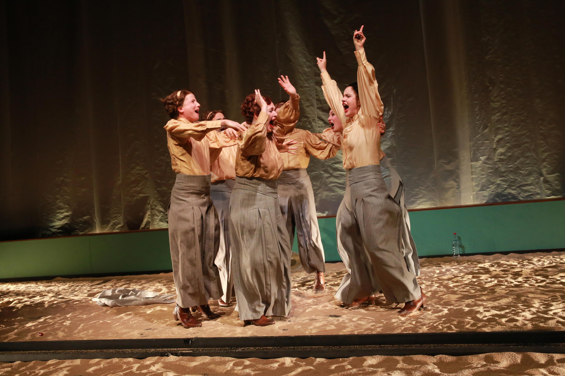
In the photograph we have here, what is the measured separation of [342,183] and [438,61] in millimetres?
1802

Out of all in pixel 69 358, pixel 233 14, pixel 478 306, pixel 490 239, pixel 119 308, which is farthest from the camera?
pixel 233 14

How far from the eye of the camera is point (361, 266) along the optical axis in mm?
2922

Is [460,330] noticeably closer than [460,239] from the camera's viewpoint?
Yes

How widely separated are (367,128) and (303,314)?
4.24 feet

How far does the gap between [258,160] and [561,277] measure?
8.42 ft

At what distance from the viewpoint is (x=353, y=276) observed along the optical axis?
9.66 feet

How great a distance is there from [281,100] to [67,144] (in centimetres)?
324

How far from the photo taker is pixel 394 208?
270cm

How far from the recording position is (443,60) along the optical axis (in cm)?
502

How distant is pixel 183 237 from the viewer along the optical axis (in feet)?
9.11

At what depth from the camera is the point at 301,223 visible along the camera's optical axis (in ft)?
12.2

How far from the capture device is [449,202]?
4.96m

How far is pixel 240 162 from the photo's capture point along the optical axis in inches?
107

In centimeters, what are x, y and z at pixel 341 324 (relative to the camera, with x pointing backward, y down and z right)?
(-258, 81, 35)

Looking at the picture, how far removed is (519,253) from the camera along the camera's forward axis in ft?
14.8

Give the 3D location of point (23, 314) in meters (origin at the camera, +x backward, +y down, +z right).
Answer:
(-3.67, 1.07, -2.19)

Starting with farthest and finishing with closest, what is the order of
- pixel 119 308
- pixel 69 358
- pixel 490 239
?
pixel 490 239
pixel 119 308
pixel 69 358

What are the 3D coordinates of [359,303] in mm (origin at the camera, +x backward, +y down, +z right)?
(-3010, 799, 534)

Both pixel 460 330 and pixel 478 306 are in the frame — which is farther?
pixel 478 306

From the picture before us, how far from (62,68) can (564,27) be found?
651 cm

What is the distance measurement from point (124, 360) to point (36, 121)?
17.7 feet

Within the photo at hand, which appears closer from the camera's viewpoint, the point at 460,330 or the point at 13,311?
the point at 460,330
